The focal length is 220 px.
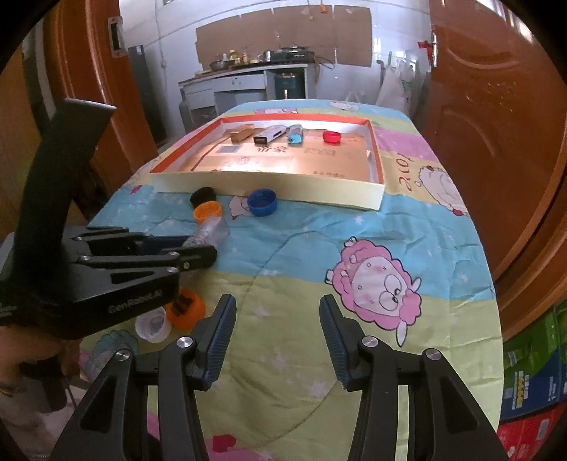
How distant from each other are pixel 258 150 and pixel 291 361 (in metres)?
0.29

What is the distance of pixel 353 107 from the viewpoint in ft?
1.68

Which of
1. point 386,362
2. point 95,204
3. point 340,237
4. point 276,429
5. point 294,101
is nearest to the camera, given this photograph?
point 386,362

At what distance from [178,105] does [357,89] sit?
214.1 cm

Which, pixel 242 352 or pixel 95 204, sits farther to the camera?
pixel 95 204

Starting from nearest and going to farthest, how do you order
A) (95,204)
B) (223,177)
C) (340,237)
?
(340,237) < (223,177) < (95,204)

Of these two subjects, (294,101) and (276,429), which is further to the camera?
(294,101)

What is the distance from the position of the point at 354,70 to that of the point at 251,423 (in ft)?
7.40

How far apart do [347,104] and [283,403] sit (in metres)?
0.69

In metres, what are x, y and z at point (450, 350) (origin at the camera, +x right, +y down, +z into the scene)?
(0.125, 0.079, 0.110)

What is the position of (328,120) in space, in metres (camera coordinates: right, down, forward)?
(0.088, -0.223, 0.350)

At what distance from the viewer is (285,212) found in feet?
0.72

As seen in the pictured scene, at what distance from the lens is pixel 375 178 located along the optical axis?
23.3 centimetres

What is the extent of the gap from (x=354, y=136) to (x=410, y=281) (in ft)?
0.91

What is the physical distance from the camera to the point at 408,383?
0.06 meters

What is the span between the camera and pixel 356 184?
19.4 cm

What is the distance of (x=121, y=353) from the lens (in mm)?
61

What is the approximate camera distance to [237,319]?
149 mm

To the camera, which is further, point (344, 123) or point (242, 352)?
point (344, 123)

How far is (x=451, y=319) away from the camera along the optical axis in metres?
0.12

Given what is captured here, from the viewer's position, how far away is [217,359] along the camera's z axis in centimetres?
7.8

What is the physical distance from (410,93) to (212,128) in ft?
4.72

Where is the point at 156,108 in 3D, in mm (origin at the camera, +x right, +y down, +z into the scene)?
(-1620, -1757, 2137)
